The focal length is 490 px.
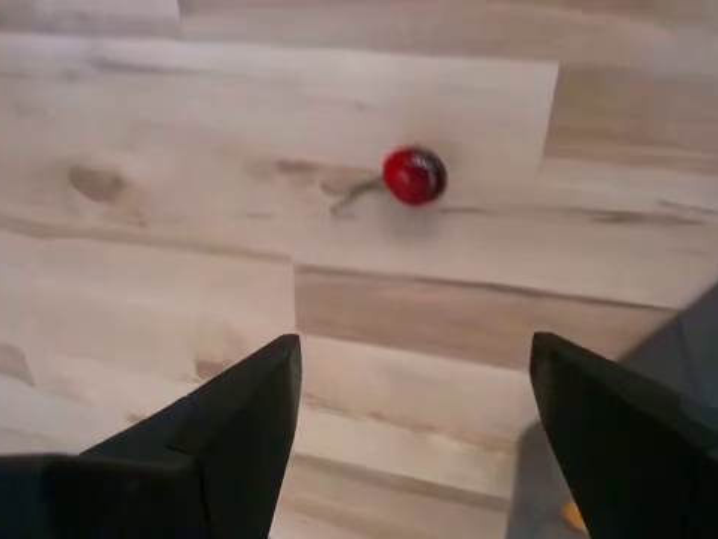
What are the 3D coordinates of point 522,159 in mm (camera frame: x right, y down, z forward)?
(62, -42, 182)

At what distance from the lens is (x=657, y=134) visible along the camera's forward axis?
16.6 cm

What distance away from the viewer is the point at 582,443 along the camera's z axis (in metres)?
0.082

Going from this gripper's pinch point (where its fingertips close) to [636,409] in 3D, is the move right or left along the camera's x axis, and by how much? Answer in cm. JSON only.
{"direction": "right", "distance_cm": 2.5}

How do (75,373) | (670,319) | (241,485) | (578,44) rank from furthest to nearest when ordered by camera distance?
1. (75,373)
2. (670,319)
3. (578,44)
4. (241,485)

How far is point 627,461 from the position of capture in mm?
70

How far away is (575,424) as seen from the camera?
0.084 meters

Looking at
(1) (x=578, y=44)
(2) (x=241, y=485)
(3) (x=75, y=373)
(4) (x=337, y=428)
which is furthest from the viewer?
(3) (x=75, y=373)

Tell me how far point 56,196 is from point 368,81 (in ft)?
0.567

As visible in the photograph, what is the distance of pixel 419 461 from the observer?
0.268m

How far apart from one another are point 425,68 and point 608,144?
0.072 m

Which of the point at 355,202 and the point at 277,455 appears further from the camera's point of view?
the point at 355,202

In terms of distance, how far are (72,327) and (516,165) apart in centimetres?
26.3

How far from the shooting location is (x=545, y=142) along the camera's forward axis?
0.177 metres

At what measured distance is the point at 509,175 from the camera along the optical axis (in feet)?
0.610

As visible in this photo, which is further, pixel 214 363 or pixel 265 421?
pixel 214 363

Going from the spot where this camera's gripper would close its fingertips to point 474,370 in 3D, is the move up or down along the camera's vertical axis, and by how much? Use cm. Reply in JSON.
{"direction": "down", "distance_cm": 3.0}

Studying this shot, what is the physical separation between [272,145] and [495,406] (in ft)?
0.531

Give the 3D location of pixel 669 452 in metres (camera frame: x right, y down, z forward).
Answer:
(0.040, 0.024, 0.061)

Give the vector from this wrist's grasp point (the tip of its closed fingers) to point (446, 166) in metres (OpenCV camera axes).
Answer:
(0.020, -0.059, 0.082)

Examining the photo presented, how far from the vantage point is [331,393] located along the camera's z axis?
10.28 inches

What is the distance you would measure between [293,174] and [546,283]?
0.383 feet

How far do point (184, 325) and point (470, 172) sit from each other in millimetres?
172

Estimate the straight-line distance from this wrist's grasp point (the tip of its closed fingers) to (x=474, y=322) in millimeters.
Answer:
117

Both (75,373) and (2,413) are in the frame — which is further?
(2,413)

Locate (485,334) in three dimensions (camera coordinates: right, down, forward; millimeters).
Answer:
(58, 30, 221)

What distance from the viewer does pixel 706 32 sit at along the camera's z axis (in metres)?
0.150
